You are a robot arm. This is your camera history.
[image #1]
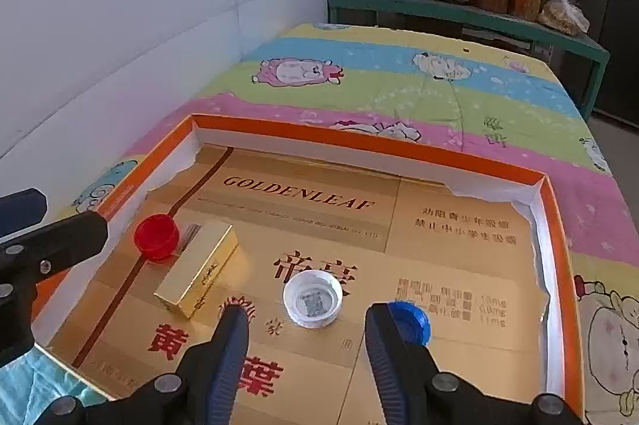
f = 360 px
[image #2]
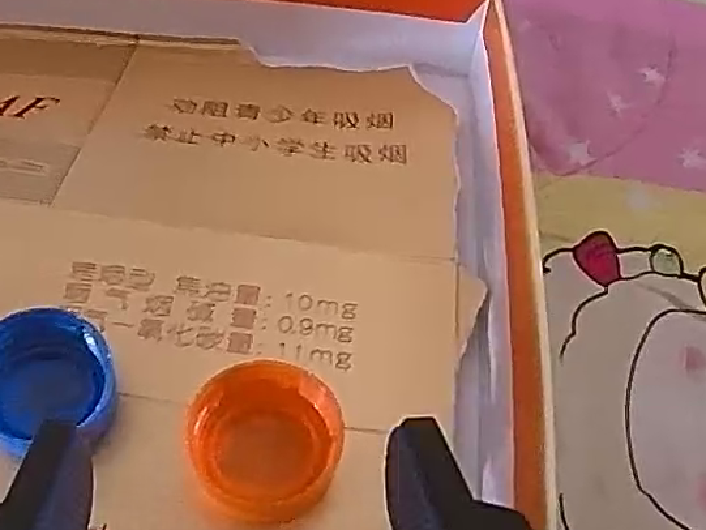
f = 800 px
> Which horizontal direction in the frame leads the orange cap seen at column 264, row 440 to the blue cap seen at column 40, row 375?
left
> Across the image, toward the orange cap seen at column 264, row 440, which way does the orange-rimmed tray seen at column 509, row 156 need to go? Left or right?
left
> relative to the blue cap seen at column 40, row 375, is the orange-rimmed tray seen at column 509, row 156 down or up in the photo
up
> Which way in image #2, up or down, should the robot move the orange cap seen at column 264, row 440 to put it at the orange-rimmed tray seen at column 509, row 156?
up
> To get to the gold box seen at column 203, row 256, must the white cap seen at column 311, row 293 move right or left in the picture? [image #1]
left
